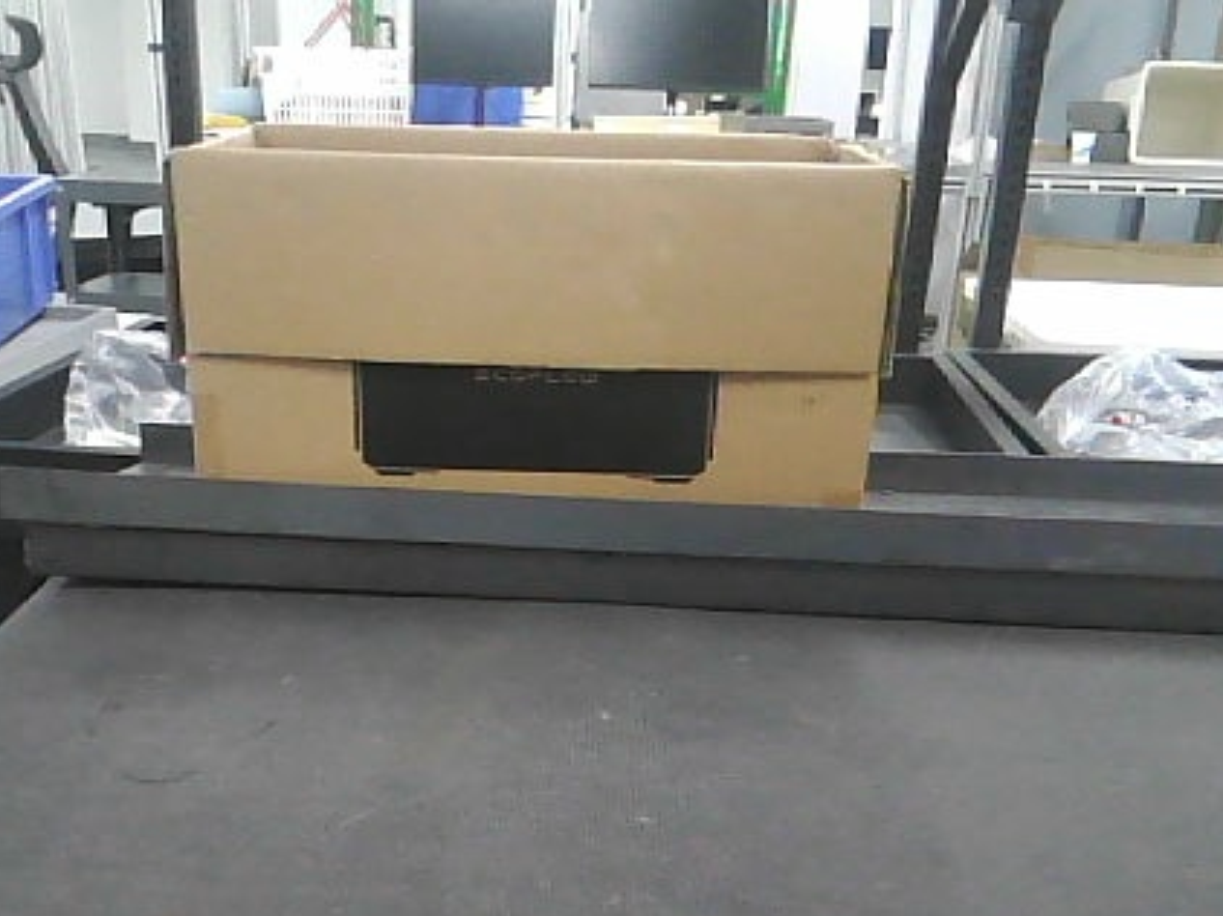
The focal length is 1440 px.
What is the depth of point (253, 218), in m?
0.920
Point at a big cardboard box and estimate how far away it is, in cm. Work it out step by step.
Pixel: (470, 311)
Edges: (182, 298), (885, 324)
Size in the image = sqrt((885 - 182)^2 + (324 - 298)^2) = 703 px
Real size ≈ 45.9 cm
Distance from the camera = focal length * real size / size in the image = 1440 * 45.9 / 703 = 94.0 cm
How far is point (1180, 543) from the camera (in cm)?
94.6
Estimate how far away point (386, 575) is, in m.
1.001
